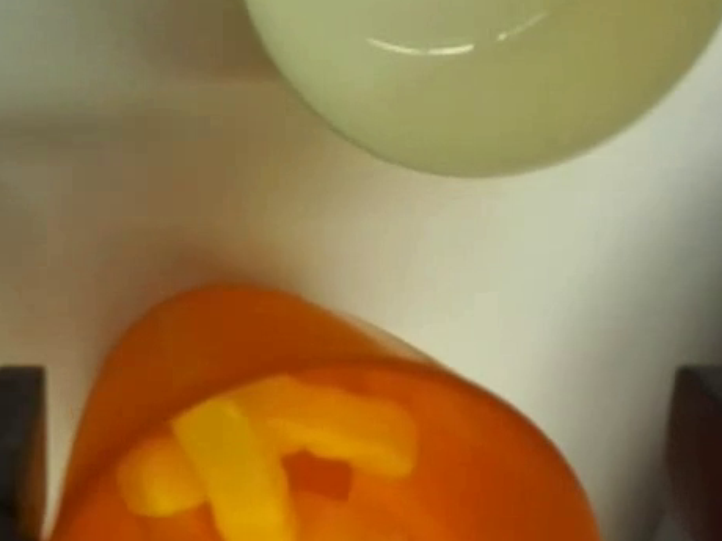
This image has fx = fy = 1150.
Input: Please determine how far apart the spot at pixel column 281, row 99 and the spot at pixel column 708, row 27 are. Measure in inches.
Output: approx. 2.8 inches
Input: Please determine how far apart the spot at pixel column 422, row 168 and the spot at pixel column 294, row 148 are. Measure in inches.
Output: approx. 1.6 inches
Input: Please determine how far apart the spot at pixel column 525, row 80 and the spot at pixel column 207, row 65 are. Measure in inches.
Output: approx. 2.2 inches
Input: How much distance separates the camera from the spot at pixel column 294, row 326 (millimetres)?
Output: approx. 188 millimetres
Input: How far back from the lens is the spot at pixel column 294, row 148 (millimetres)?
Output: approx. 217 millimetres
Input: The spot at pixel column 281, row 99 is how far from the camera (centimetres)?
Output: approx. 21.4 centimetres
